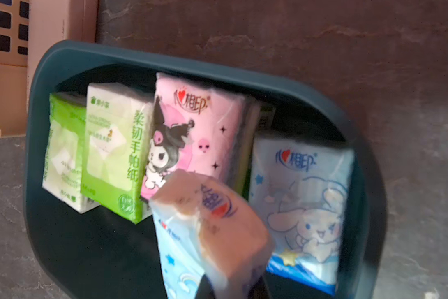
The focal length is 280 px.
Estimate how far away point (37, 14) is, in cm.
26.5
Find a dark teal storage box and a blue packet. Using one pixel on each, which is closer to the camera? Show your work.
Dark teal storage box: at (97, 255), depth ≈ 22.4 cm
Blue packet: at (300, 178), depth ≈ 14.3 cm
Depths: 14.3 < 22.4
Closer to the camera: blue packet
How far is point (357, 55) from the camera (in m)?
0.158
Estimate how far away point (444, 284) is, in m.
0.142
